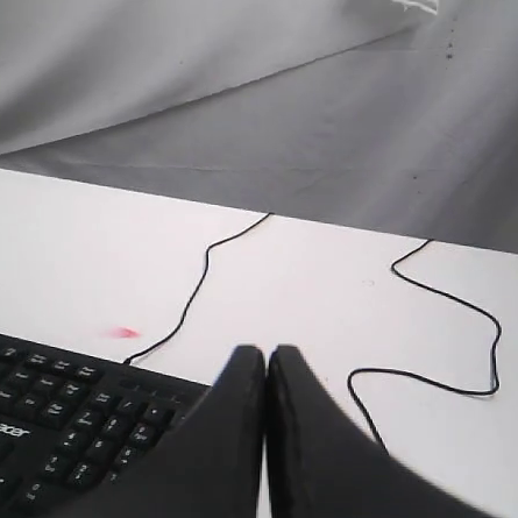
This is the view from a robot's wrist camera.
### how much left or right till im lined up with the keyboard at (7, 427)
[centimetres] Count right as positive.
-15.9

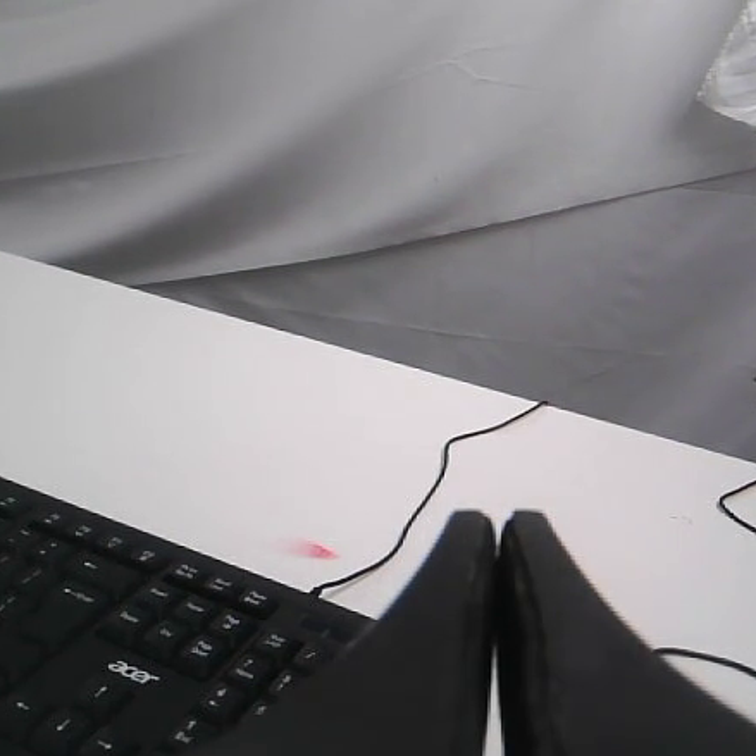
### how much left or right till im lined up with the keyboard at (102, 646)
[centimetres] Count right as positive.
-16.3

